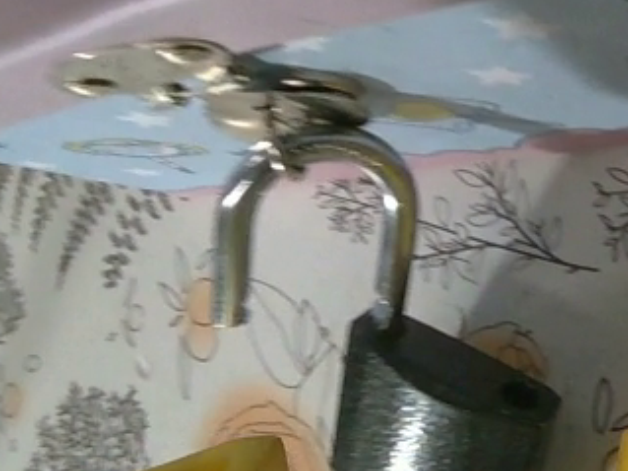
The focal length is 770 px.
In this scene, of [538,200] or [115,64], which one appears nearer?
[115,64]

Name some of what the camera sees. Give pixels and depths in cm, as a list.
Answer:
- padlock (436, 442): 10.2 cm

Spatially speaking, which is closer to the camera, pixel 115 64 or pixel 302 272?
pixel 115 64

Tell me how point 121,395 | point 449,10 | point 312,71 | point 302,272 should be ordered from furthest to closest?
point 121,395 > point 302,272 > point 312,71 > point 449,10

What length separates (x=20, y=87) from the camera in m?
0.090

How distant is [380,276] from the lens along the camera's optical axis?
0.109m

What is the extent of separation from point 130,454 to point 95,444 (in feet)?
0.047

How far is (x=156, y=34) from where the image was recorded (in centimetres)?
7.2

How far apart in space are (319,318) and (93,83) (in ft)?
0.243

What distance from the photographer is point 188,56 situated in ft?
0.252

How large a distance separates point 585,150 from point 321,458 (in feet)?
0.240

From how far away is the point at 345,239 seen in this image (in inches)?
5.76

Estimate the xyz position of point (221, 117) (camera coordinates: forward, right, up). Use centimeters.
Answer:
(9.7, -1.1, 1.5)

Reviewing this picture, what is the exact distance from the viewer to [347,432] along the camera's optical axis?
0.115 m

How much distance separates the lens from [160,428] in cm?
17.8

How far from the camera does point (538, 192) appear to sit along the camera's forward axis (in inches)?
4.67

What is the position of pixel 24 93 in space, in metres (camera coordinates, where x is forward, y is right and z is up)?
(0.092, -0.032, 0.016)

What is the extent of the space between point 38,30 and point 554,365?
8.2 cm
